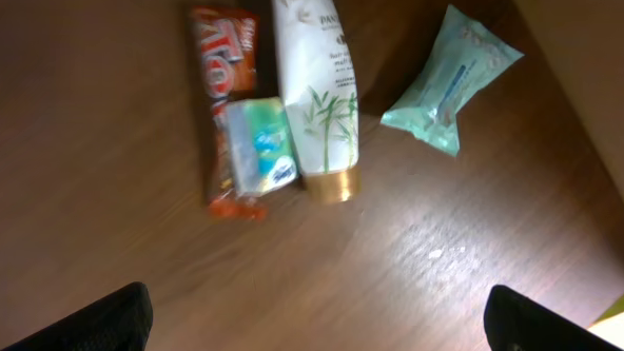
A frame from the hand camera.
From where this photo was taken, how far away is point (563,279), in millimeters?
402 mm

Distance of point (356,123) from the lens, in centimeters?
28.0 cm

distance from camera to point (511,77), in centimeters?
35.3 cm

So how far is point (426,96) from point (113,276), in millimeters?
313 mm

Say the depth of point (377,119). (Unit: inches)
12.9 in

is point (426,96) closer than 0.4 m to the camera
yes

